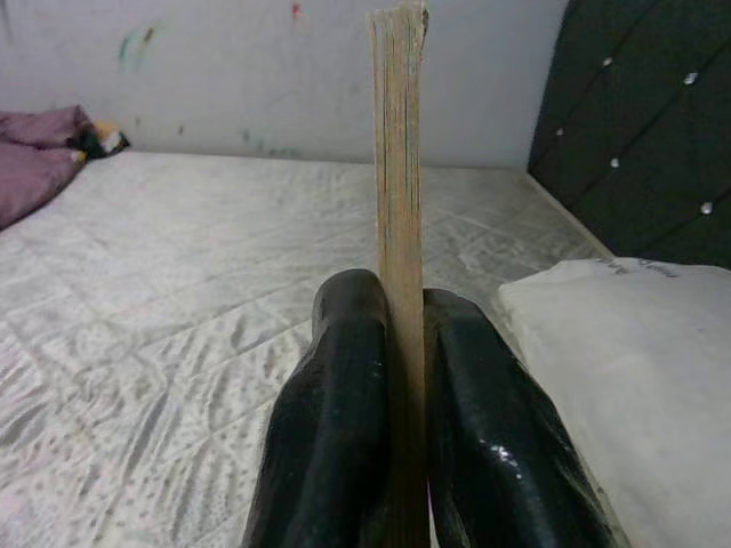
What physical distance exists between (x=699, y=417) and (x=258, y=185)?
1.016 metres

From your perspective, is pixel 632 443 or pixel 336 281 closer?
pixel 336 281

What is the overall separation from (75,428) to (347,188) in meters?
0.832

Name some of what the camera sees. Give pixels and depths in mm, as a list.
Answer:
- purple garment [33,161]: 1123 mm

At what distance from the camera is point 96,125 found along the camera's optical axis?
4.186 ft

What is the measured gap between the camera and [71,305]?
719mm

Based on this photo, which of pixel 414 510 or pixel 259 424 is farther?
pixel 259 424

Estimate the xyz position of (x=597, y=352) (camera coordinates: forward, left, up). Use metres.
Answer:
(0.545, -0.269, -0.093)

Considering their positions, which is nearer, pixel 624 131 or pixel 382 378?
pixel 382 378

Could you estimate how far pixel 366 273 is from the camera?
0.094m

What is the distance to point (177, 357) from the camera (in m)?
0.634

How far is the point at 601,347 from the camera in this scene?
1.793 ft

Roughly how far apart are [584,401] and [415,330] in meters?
0.525

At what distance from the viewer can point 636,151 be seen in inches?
35.78

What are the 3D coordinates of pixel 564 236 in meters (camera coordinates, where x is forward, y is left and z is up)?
(1.040, -0.438, 0.080)

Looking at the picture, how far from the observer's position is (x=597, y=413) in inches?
19.96

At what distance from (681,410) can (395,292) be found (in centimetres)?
47.5

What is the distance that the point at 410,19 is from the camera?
0.096m
